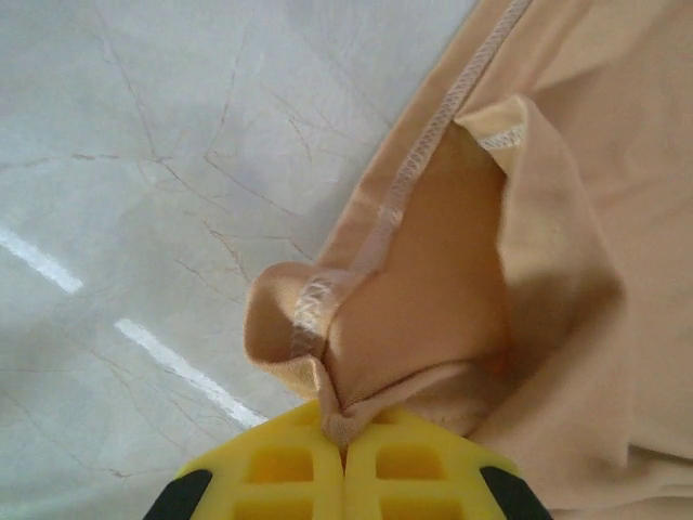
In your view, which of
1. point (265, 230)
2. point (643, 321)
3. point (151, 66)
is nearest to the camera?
point (151, 66)

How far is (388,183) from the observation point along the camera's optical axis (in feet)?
0.49

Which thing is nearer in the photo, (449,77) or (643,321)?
(449,77)

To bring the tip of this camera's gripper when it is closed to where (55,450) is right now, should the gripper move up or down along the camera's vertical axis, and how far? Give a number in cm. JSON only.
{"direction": "down", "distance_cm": 2.8}

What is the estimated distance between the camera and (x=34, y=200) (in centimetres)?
12.1

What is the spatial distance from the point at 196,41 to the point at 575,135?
0.480 ft

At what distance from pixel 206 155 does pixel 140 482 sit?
0.394 feet

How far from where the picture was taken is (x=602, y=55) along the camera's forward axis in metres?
0.17

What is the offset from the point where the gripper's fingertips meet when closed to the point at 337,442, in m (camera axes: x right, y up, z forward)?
(-0.001, 0.005, -0.022)

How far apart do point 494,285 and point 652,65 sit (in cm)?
11.6

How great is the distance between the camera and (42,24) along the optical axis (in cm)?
11.2

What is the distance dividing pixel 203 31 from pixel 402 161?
74mm

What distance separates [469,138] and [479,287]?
0.06 m

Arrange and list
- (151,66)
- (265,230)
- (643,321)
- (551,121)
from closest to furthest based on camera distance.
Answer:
(151,66) → (265,230) → (551,121) → (643,321)

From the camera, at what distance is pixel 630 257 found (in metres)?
0.20

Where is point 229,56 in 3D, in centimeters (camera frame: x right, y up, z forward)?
(-3.4, 6.2, 12.7)

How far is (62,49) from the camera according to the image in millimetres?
115

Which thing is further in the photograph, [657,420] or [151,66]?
[657,420]

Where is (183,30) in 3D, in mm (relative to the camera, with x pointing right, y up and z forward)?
(-45, 67, 122)

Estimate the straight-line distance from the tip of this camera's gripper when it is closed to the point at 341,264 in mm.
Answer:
63

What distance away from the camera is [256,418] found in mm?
162

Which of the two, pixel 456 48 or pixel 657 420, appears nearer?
pixel 456 48

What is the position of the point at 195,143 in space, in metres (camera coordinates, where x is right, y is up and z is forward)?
(-0.045, 0.036, 0.131)

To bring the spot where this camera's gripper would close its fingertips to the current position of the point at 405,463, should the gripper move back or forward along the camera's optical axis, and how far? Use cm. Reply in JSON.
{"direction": "back", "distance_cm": 2.2}

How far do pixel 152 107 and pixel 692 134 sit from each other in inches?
8.76

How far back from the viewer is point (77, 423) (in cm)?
14.2

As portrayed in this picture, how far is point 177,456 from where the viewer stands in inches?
6.13
